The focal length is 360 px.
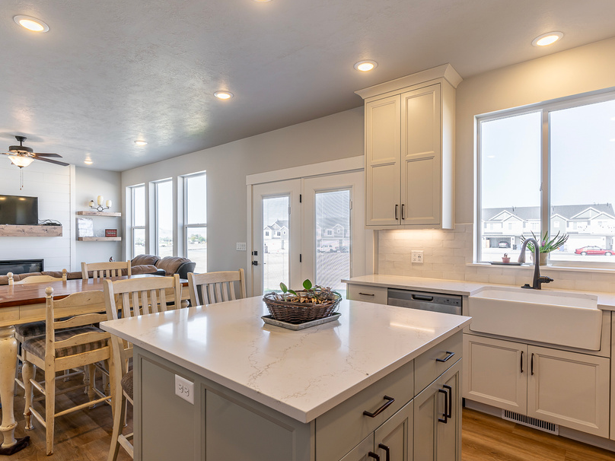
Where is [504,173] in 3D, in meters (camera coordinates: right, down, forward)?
(1.64, -0.47, 3.08)

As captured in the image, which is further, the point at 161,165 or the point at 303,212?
the point at 161,165

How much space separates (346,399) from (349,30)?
2.29 m

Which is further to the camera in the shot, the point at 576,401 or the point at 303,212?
the point at 303,212

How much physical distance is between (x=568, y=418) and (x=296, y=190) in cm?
313

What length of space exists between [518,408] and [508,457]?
386mm

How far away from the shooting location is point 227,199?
204 inches

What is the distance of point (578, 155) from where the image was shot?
9.11 feet

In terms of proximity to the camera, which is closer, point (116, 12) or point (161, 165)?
point (116, 12)

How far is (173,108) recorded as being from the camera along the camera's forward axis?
3763mm

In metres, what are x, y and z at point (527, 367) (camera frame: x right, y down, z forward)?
(1.41, 0.88, 2.34)

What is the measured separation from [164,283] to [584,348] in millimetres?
2514

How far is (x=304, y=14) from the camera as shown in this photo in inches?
87.8

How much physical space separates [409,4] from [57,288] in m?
3.20

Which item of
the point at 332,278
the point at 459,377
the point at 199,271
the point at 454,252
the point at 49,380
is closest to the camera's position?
the point at 459,377

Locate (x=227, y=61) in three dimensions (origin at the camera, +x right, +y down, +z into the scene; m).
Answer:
(-0.61, -1.29, 2.78)

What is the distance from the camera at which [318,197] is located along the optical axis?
4.07 metres

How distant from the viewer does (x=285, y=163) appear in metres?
4.42

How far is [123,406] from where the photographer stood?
79.7 inches

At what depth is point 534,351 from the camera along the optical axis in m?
2.31

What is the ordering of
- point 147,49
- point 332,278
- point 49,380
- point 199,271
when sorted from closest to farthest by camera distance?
1. point 49,380
2. point 147,49
3. point 332,278
4. point 199,271

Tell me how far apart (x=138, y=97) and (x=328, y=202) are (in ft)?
7.06

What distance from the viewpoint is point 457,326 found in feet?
5.08
